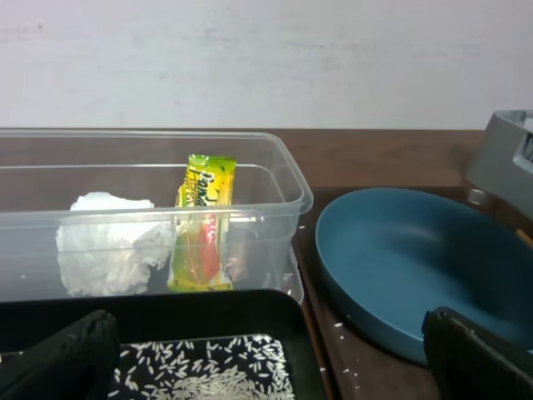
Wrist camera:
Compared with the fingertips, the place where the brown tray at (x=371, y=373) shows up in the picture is lower.
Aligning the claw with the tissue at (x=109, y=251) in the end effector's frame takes 10.5 centimeters left and 6.3 centimeters down.
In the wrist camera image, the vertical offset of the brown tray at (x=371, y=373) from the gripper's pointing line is 15.2 centimeters down.
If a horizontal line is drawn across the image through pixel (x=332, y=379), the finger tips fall above it.
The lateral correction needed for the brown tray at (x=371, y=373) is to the right.
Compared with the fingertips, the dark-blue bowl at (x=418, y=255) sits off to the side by 15.2 centimeters right.
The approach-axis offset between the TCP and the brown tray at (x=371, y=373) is 10.6 centimeters.
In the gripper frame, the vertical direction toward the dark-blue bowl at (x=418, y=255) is down.
